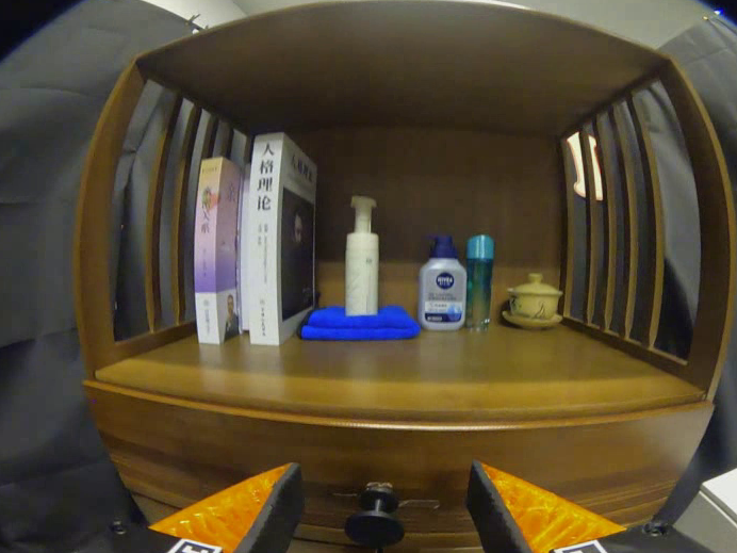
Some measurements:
Input: Report the depth value at the closed brown wooden drawer at (398,462). Round it.
Output: 18 cm
Input: Is the spot at pixel (537,442) less than 7.6 cm away from where the picture was taken?
Output: no
Input: Estimate how far from the lens the spot at pixel (289,185) is. Round it.
Output: 38 cm
Input: does the spot at pixel (653,394) exceed 30 cm in distance from the camera
Output: no
Input: Let me know the depth of the spot at pixel (507,191). Round it.
Output: 51 cm
Input: How far from the camera would you say the spot at pixel (349,427) is? Round it.
Output: 18 cm
